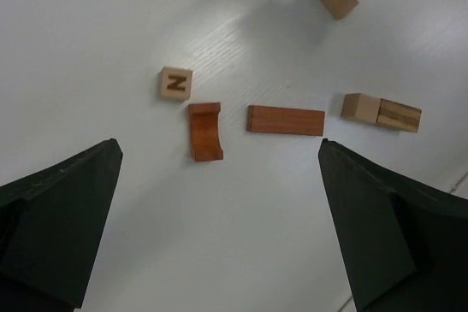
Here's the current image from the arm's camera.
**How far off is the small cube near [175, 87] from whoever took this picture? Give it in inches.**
13.2 in

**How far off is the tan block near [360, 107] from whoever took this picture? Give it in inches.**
15.2 in

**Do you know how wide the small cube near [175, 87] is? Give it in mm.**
29 mm

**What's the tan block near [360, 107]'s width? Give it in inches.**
1.6 in

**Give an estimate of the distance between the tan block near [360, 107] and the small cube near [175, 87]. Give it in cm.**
21.2 cm

